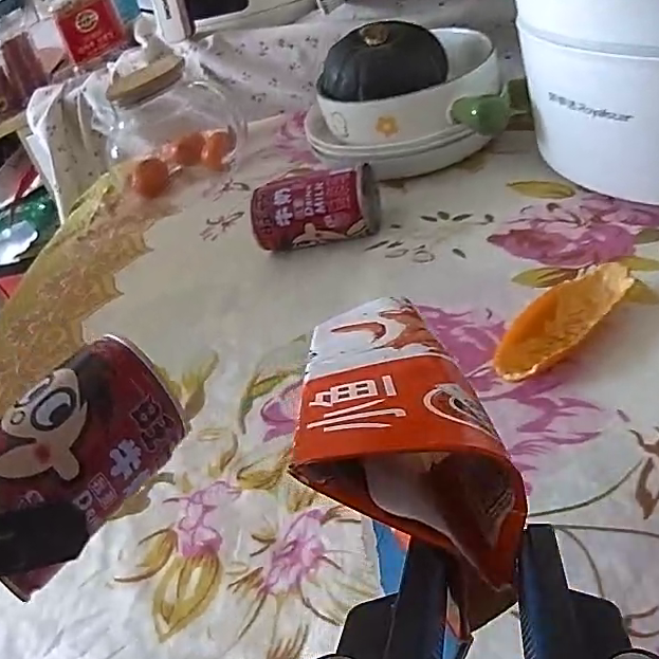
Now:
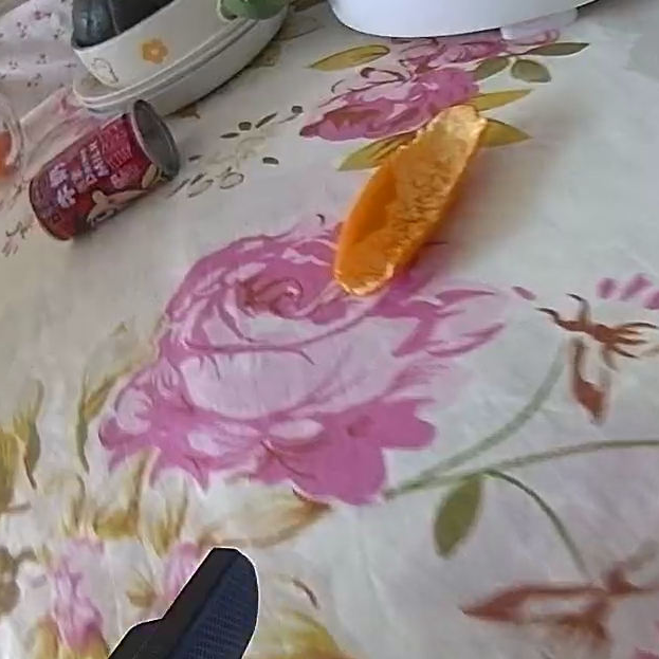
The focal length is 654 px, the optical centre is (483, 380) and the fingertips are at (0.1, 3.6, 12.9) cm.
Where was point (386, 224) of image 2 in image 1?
[540, 336]
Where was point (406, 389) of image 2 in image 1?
[520, 456]
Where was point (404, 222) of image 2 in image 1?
[552, 338]
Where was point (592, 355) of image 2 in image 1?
[657, 473]
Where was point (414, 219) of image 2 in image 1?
[559, 338]
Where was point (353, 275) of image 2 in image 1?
[506, 365]
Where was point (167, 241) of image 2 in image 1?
[358, 285]
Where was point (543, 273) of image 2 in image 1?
[640, 405]
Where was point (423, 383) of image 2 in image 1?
[533, 455]
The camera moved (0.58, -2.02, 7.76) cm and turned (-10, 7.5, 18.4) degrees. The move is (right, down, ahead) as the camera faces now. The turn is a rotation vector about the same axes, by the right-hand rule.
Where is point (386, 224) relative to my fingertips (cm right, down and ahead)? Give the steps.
Match in image 1: (540, 336)
Lens distortion: too large to triangulate
Depth by eye: about 23.4 cm
Right of the camera: about -3.6 cm
Down from the camera: about -5.7 cm
Offset = (right, down, depth) - fingertips = (-3.6, -5.7, 23.4) - (0.1, 3.6, 12.9) = (-3.7, -9.3, 10.5) cm
Would closing now pinch that exact spot? no
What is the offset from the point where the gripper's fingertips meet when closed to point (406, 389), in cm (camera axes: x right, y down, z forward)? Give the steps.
Match in image 1: (520, 456)
Lens distortion: small
With the camera's turn undone = (520, 456) rotated by (10, -7.5, -18.4) degrees = (439, 341)
Disparity in y = 341 - 389 = -48 px
Pixels from centre = 341 - 380 = -39 px
Depth = (focal length * move down - pixels from centre * move ahead) / disparity = (654 * (-2.02) - (-39) * 7.76) / (-48) = (-1321.08 - (-302.64)) / (-48) = -1018.44 / (-48) = 21.2 cm
Right of the camera = (x - centre x) * depth / focal length = (406 - 483) * 21.2 / 654 = -2.5 cm
Down from the camera = (y - centre y) * depth / focal length = (389 - 380) * 21.2 / 654 = 0.3 cm
Offset = (right, down, depth) - fingertips = (-2.5, 0.3, 21.2) - (0.1, 3.6, 12.9) = (-2.6, -3.3, 8.3) cm
Would closing now pinch that exact spot? no
